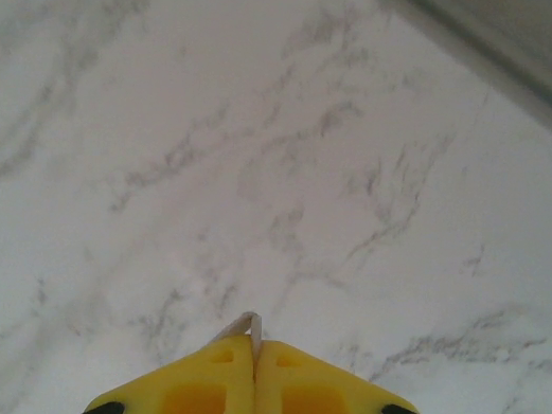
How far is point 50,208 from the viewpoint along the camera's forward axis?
264 mm

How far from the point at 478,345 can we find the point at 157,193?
18.8 centimetres

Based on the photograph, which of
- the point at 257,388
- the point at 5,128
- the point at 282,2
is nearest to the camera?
the point at 257,388

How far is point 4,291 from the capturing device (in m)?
0.259

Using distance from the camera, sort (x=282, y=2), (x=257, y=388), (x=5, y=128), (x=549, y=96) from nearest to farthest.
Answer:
(x=257, y=388)
(x=549, y=96)
(x=282, y=2)
(x=5, y=128)

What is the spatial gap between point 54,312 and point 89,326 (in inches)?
1.06

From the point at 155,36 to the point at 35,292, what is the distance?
0.602ft

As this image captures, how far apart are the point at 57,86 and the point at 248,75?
14.0 centimetres

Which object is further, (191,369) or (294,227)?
(294,227)

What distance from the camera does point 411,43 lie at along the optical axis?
234 millimetres

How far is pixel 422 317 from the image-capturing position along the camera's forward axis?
0.206m

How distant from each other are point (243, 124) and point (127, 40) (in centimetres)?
10.8

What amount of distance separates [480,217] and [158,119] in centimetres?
19.1

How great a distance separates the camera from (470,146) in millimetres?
217

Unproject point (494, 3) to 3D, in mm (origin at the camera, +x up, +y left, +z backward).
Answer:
(112, -120, -233)

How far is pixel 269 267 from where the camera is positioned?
227mm

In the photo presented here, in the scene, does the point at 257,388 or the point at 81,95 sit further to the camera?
the point at 81,95

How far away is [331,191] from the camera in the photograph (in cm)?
22.7

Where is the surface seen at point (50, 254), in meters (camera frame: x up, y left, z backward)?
(-0.030, 0.144, -0.257)

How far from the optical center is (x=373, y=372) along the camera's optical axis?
206 mm

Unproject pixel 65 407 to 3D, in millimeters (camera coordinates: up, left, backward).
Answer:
(-117, 123, -236)

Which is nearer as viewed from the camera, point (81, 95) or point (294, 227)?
point (294, 227)

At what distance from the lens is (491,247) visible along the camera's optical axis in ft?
0.675
